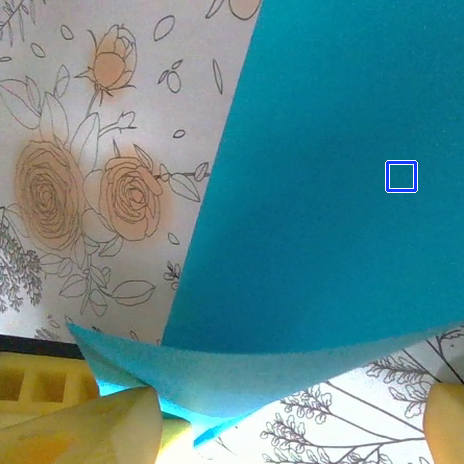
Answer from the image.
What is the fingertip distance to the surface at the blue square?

~5.6 cm

